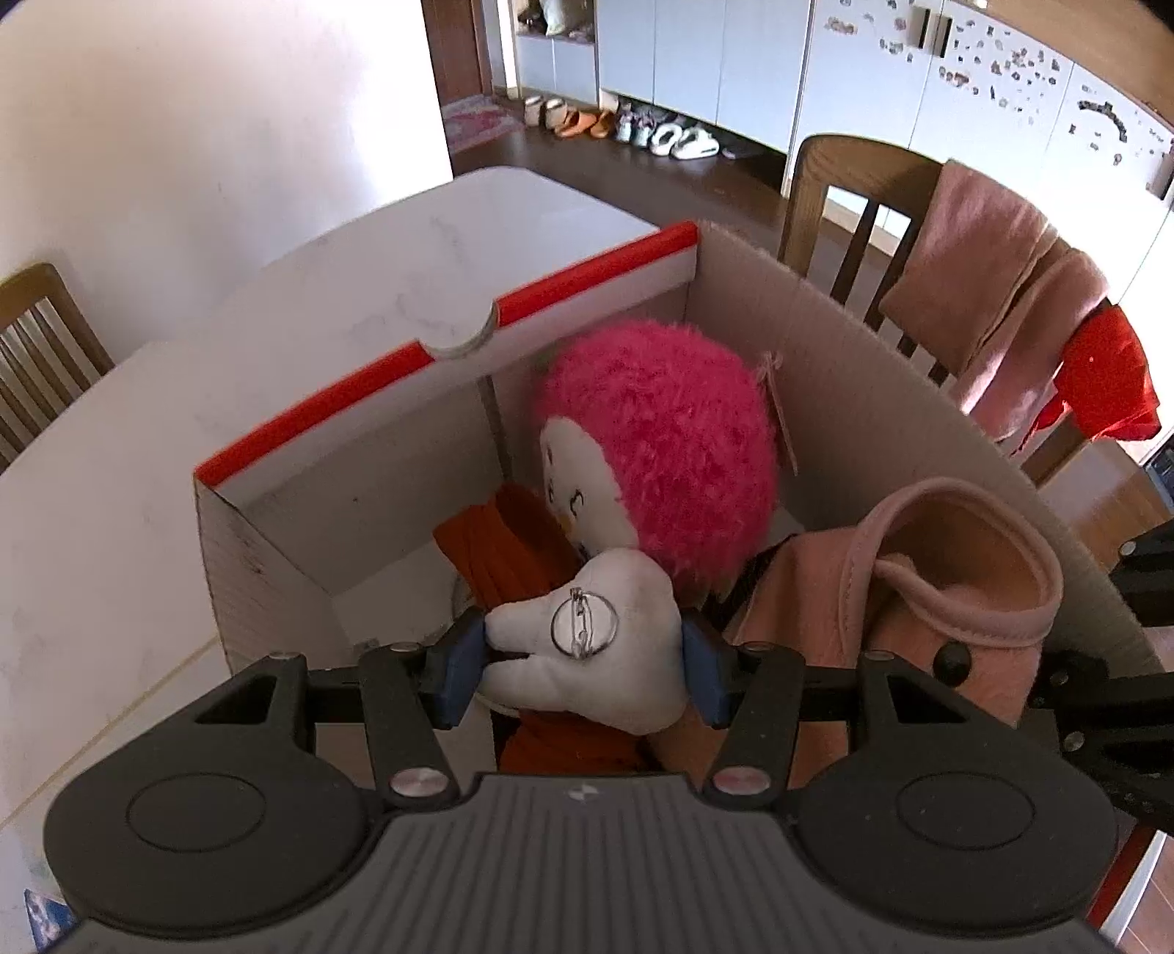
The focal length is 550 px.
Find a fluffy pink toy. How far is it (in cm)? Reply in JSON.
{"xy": [674, 412], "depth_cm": 15.4}
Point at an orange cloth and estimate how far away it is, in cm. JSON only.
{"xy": [511, 551], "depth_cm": 17.8}
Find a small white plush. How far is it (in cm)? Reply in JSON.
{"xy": [629, 687], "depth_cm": 12.7}
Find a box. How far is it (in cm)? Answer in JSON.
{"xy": [320, 511], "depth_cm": 18.8}
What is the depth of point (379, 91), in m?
0.862
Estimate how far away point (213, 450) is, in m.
0.286
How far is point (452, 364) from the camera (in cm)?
17.7
